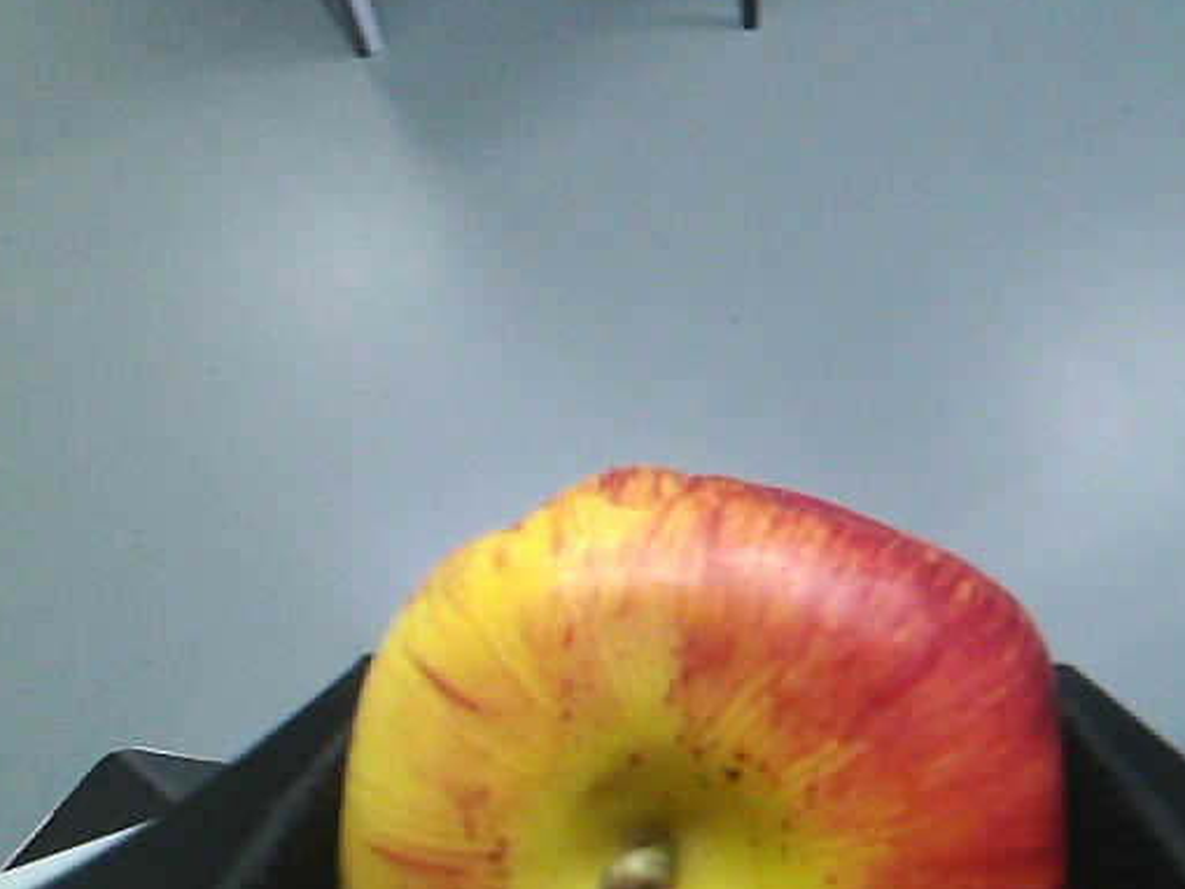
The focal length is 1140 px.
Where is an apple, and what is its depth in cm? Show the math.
Location: (707, 750)
Opposite edges: (348, 760), (1060, 760)
Size in the image = 1060 − 348 = 712 px
True size ≈ 6.2 cm
Depth = focal length × true size ÷ size in the image = 1140 × 6.2 ÷ 712 = 9.9 cm
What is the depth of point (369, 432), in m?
1.230
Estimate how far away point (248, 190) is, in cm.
135.1
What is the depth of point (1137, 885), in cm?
9.0
